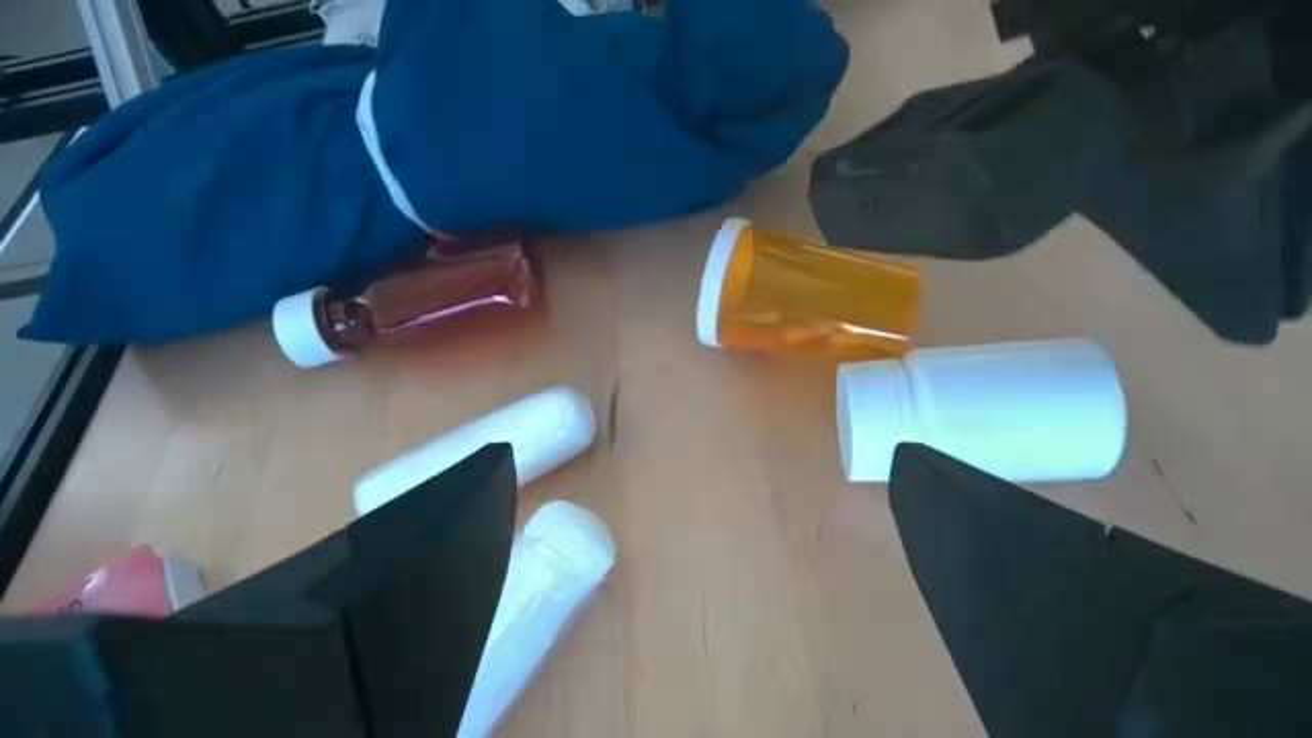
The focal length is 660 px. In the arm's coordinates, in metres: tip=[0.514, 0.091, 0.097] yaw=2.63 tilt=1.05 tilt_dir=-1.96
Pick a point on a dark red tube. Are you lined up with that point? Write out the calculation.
Dark red tube: at (411, 304)
Where the gripper would land if lowered straight down: (764, 652)
Gap right in the image ≈ -0.121 m
Gap up in the image ≈ 0.126 m
Image right, in the arm's axes = (cos(yaw), sin(yaw)) = (cos(2.63), sin(2.63)) = (-0.872, 0.490)
Image up, in the arm's axes = (-sin(yaw), cos(yaw)) = (-0.490, -0.872)
Move = gap right × image right + gap up × image up = -0.121 × (-0.872, 0.490) + 0.126 × (-0.490, -0.872) = (0.044, -0.169) m
Goal = tip + move = (0.514, 0.091) + (0.044, -0.169) = (0.558, -0.078) m
Distance to move = √(0.044² + (-0.169)²) = 0.175 m
Lined up (within 0.02 m)? 0.175 ≥ 0.02, so no
